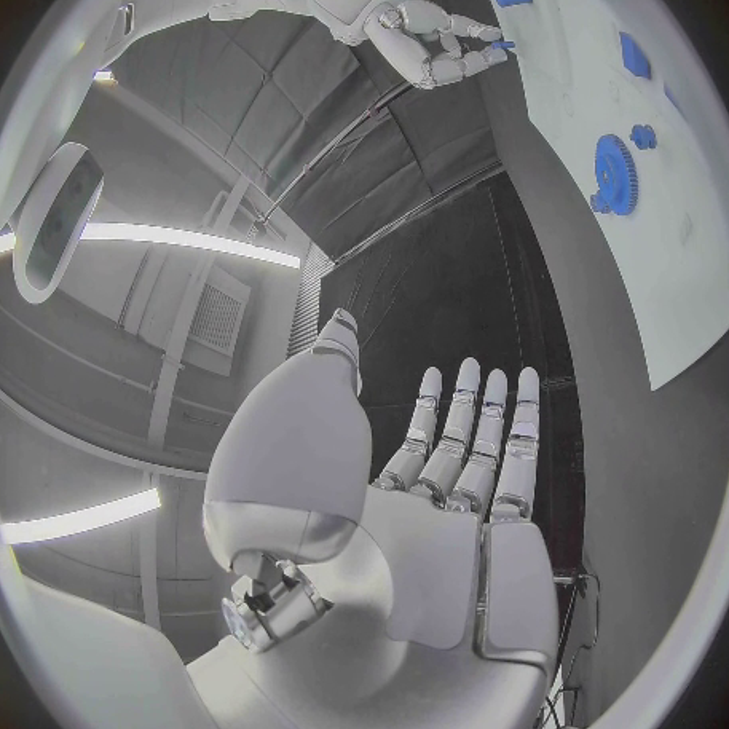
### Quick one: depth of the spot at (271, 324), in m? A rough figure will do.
2.3 metres

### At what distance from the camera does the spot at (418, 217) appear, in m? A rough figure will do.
1.1 metres

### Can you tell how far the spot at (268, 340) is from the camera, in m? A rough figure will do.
2.3 metres

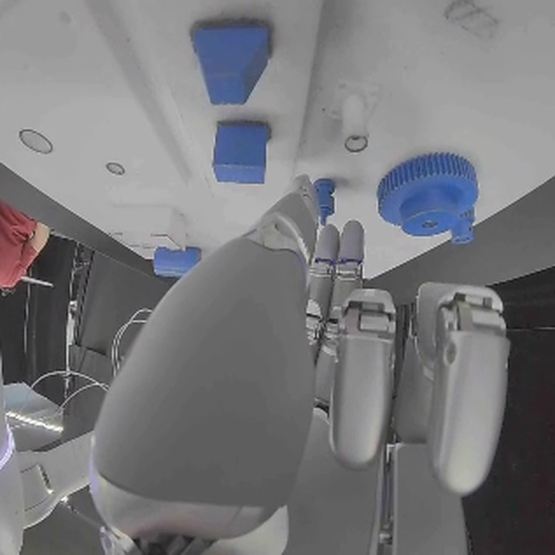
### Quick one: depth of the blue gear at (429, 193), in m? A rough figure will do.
0.1 metres

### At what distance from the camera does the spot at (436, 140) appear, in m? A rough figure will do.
0.1 metres

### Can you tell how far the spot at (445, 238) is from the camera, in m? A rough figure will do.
0.2 metres

